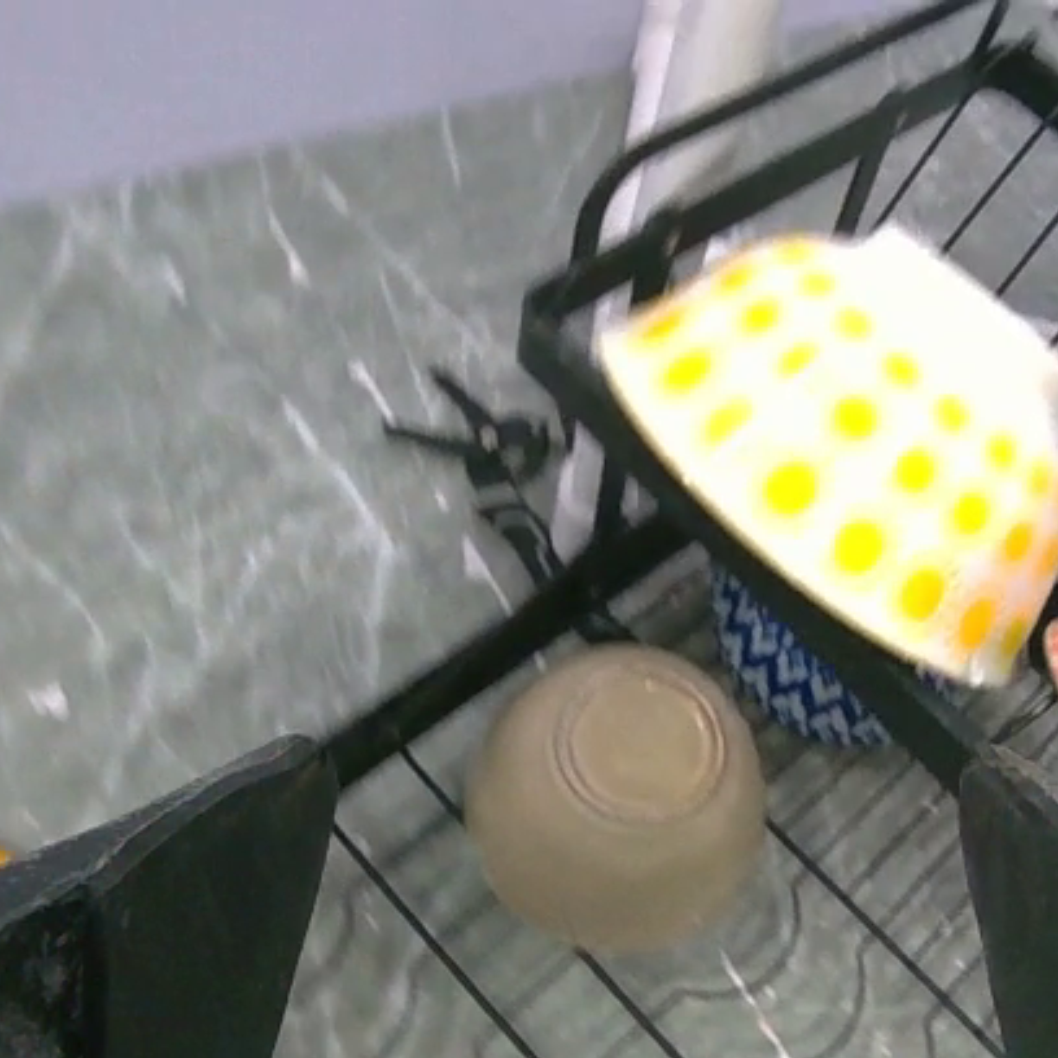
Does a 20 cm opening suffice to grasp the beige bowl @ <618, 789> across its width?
Yes

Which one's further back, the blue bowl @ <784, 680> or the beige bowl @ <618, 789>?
blue bowl

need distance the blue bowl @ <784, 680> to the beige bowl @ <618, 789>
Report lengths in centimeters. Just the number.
11

